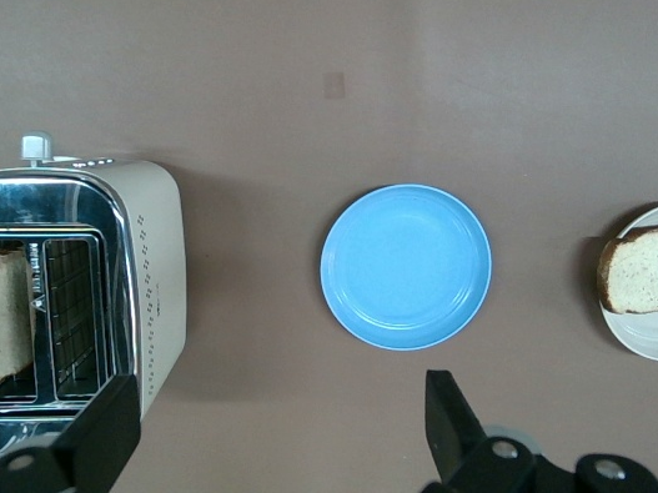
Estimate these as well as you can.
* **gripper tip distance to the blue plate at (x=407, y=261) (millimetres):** 425
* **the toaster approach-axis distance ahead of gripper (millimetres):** 220
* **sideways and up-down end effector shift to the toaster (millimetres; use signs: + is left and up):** (166, 23)
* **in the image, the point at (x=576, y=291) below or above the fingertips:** above
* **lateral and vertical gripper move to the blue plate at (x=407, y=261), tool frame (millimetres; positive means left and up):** (-118, -48)
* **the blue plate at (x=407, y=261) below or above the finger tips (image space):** above
